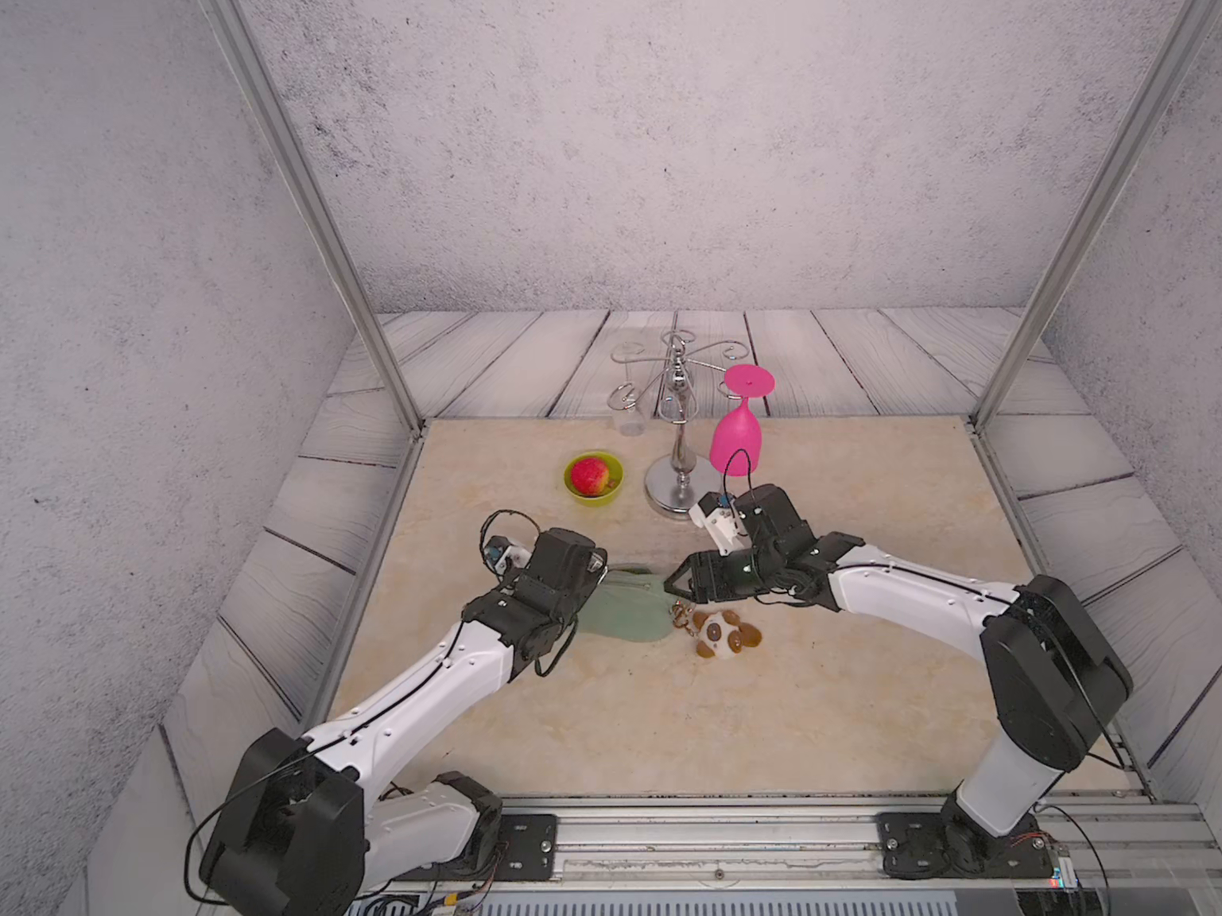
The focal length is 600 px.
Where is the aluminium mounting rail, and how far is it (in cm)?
(746, 855), 74.8 cm
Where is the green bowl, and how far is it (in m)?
(615, 471), 1.099 m
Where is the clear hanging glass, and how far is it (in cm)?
(630, 415), 106.3 cm
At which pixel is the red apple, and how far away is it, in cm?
(588, 475), 106.8 cm
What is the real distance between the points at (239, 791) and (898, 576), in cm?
56.0
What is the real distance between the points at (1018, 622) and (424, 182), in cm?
95.1
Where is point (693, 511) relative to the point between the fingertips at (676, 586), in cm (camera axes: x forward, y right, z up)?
-2.2, 2.3, 10.8
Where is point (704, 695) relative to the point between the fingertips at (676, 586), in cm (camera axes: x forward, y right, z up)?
1.9, 4.0, -16.3
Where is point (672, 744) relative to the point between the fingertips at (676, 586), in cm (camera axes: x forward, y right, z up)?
-2.5, -0.7, -21.4
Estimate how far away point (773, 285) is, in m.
1.041
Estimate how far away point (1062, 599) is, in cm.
49.3
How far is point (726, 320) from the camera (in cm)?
108.9
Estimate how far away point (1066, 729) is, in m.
0.455
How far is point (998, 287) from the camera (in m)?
1.044
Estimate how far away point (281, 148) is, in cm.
83.8
